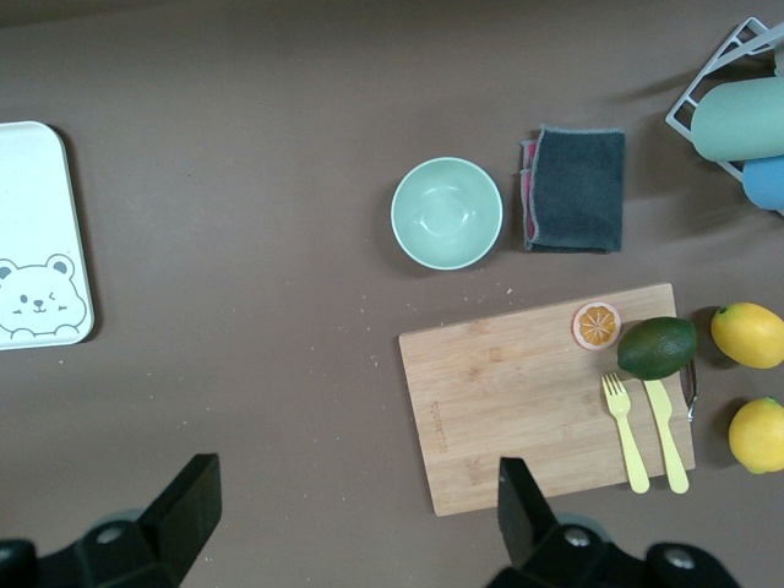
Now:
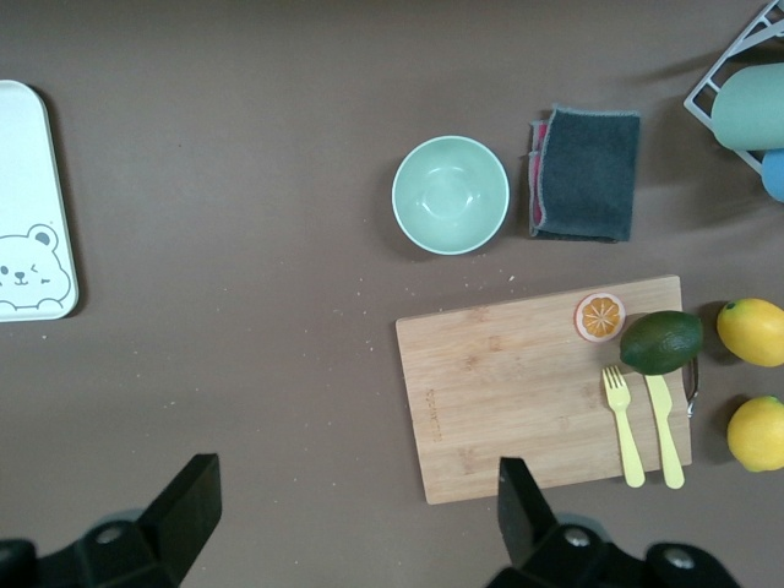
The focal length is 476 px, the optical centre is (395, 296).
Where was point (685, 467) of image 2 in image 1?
[689, 471]
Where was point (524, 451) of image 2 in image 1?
[529, 460]
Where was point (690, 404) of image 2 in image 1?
[690, 409]
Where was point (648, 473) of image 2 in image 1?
[653, 478]
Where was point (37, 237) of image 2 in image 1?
[55, 266]
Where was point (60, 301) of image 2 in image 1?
[76, 327]
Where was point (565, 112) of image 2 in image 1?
[553, 131]
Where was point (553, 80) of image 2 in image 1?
[540, 102]
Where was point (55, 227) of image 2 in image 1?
[72, 256]
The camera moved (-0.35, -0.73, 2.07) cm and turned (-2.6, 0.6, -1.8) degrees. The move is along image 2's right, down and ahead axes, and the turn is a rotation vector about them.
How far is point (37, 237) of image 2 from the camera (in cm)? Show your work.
Match in image 1: (55, 266)
Lens distortion: small
Without the rotation = (55, 266) rotated by (2.6, -0.6, 1.8) degrees = (47, 233)
Disparity in x = 47 − 37 = 10 px
Pixels from centre = 47 − 395 = -348 px
Depth = (focal length × move right − pixels from centre × move ahead) / disparity = (476 × (-0.35) − (-348) × 2.07) / 10 = (-166.6 − (-720.36)) / 10 = 553.76 / 10 = 55.4 cm
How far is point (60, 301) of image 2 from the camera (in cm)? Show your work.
Match in image 1: (76, 327)
Lens distortion: small
Without the rotation = (76, 327) rotated by (2.6, -0.6, 1.8) degrees = (69, 295)
Disparity in x = 69 − 60 = 9 px, too small to triangulate
Estimated depth ≈ 55.8 cm
